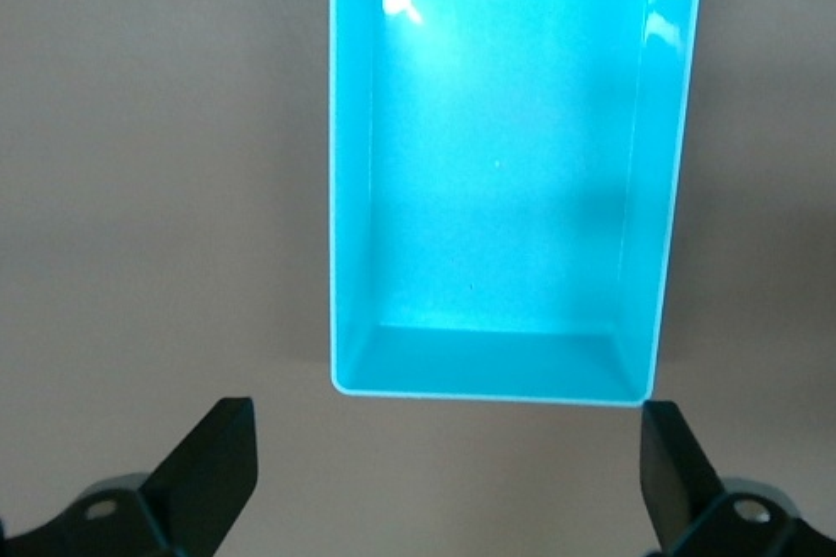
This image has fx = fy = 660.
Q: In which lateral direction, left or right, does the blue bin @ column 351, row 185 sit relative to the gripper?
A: The answer is left.
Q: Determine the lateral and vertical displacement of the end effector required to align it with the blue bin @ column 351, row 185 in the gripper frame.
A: The gripper should go 96 mm to the left and 36 mm up.
